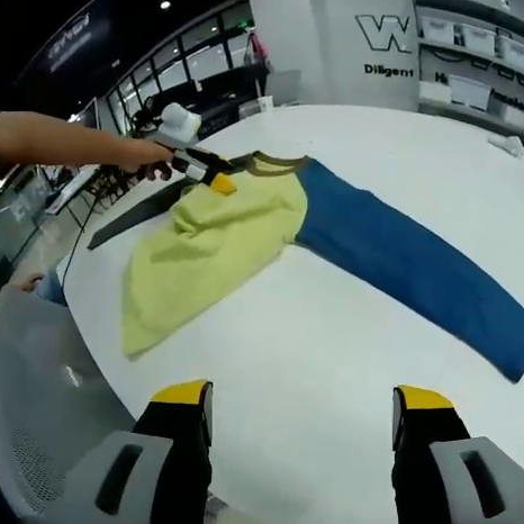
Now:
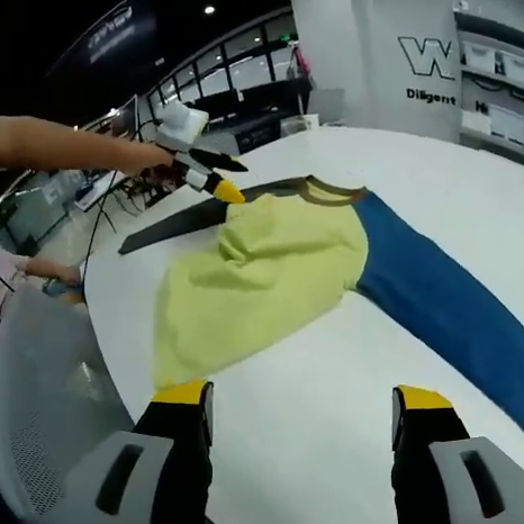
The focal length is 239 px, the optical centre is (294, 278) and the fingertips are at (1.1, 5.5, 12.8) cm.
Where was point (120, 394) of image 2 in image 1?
[101, 371]
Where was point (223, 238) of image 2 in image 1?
[176, 216]
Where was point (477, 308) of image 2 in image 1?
[420, 249]
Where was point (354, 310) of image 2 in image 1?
[294, 260]
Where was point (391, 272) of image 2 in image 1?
[330, 225]
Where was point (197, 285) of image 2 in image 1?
[155, 261]
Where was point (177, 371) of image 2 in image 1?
[143, 337]
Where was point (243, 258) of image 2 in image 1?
[194, 229]
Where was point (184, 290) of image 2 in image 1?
[145, 268]
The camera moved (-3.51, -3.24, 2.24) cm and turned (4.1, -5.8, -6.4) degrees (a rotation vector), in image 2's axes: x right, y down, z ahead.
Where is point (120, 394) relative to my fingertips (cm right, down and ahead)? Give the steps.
In image 1: (101, 371)
Lens distortion: too large to triangulate
Depth ≈ 20.0 cm
Right of the camera ≈ -20.5 cm
Down from the camera ≈ 13.7 cm
From the fingertips = (right, down, depth) − fingertips = (-20.5, 13.7, 20.0) − (1.1, 5.5, 12.8) = (-21.6, 8.2, 7.2) cm
Would closing now pinch that exact spot? no
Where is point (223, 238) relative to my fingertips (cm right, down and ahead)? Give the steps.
In image 1: (176, 216)
Lens distortion: too large to triangulate
Depth ≈ 31.2 cm
Right of the camera ≈ -9.8 cm
Down from the camera ≈ -5.4 cm
From the fingertips = (right, down, depth) − fingertips = (-9.8, -5.4, 31.2) − (1.1, 5.5, 12.8) = (-10.9, -10.9, 18.4) cm
Would closing now pinch that exact spot? no
